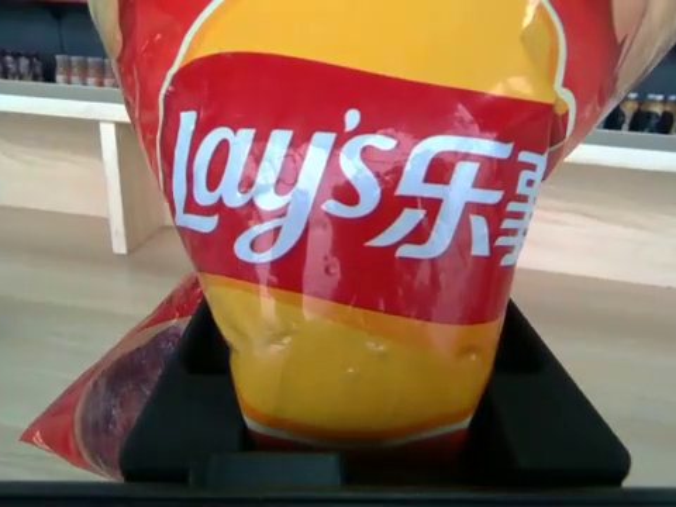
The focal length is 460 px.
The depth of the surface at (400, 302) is 0.06 m.
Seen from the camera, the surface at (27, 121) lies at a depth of 0.59 m.
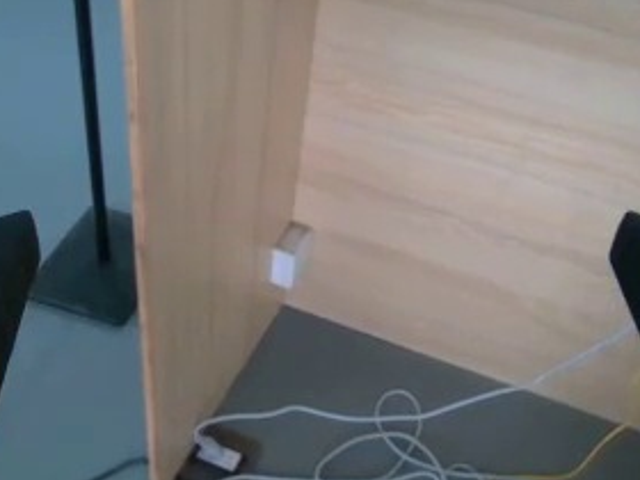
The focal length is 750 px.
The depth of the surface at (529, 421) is 1.34 m.
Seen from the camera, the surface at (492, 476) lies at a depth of 1.26 m.
